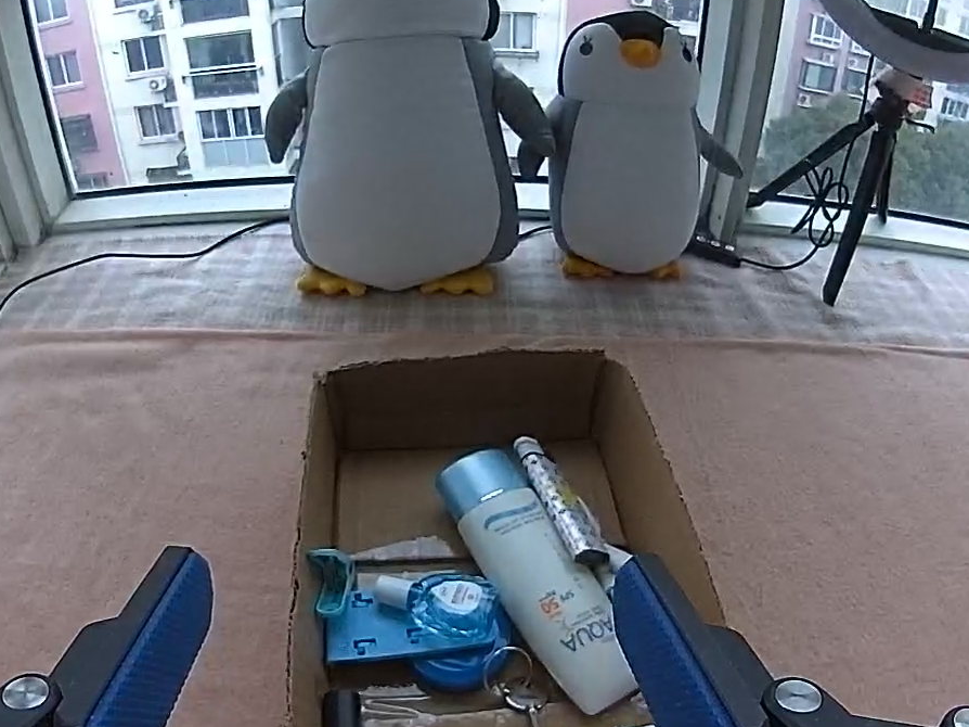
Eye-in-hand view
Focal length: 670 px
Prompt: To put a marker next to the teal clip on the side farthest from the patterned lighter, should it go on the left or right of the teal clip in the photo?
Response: left

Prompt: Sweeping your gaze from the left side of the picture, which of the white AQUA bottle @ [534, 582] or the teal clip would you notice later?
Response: the white AQUA bottle

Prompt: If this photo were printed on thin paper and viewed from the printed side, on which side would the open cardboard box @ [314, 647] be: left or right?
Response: left

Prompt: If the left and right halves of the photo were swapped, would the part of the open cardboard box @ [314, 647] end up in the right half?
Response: yes

